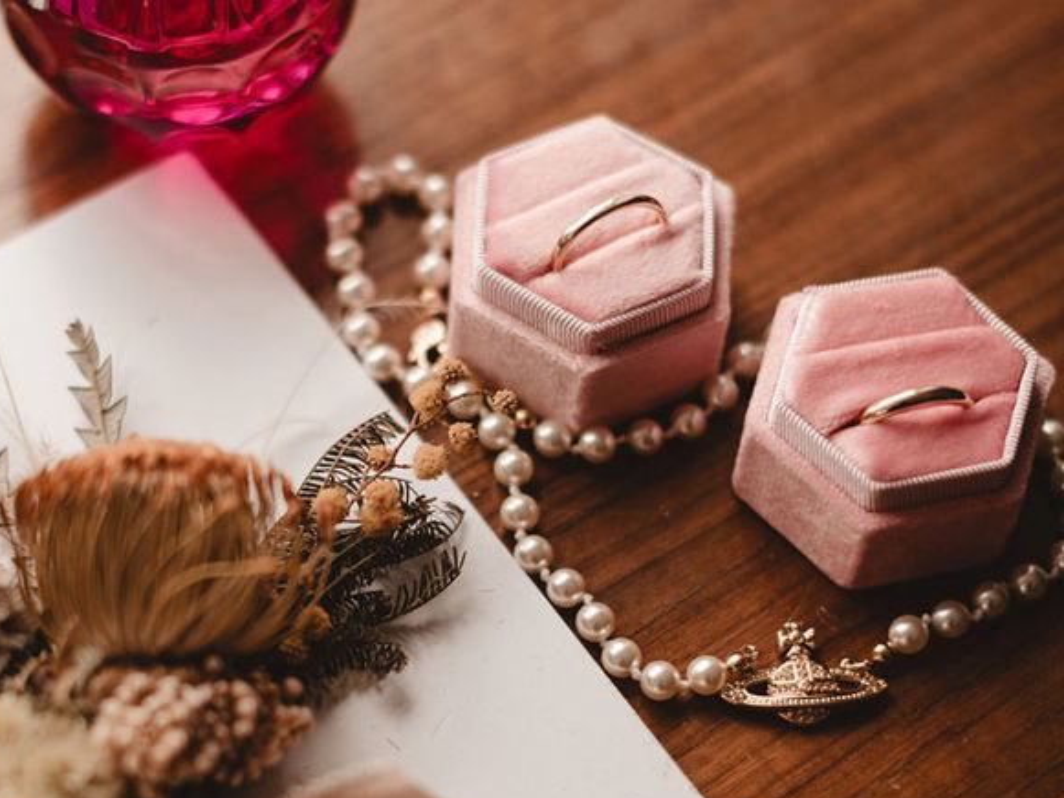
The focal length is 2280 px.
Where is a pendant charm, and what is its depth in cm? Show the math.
Pixel: (799, 679)
Edges: (729, 676), (887, 685)
Span in the image = sqrt((887 - 729)^2 + (685 - 676)^2) = 158 px
True span: about 2.7 cm
Distance = focal length * true span / span in the image = 2280 * 2.7 / 158 = 39.0 cm
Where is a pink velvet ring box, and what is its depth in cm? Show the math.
Pixel: (901, 456)
Edges: (836, 581), (949, 277)
Span in the image = sqrt((949 - 836)^2 + (581 - 277)^2) = 324 px
True span: about 5.6 cm
Distance = focal length * true span / span in the image = 2280 * 5.6 / 324 = 39.4 cm
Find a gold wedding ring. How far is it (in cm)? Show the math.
Pixel: (912, 403)
Edges: (845, 425), (966, 394)
Span in the image = sqrt((966 - 845)^2 + (425 - 394)^2) = 125 px
True span: about 2.1 cm
Distance = focal length * true span / span in the image = 2280 * 2.1 / 125 = 38.3 cm
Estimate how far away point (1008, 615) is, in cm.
40.6
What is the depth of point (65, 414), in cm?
41.4
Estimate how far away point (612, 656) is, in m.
0.397
